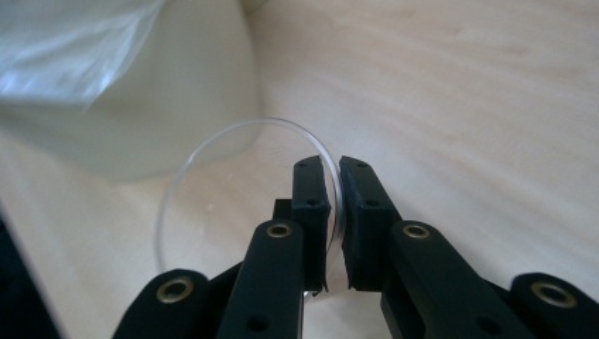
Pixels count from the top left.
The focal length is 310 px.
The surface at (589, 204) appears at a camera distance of 17.0 centimetres.
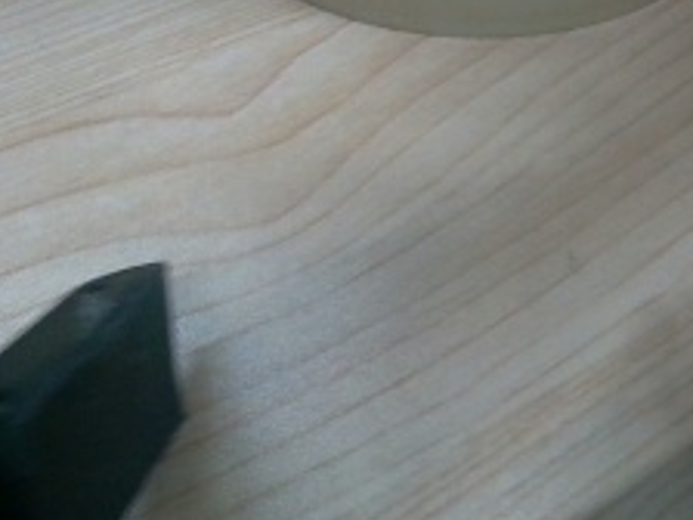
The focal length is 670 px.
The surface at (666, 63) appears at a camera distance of 12.9 centimetres.
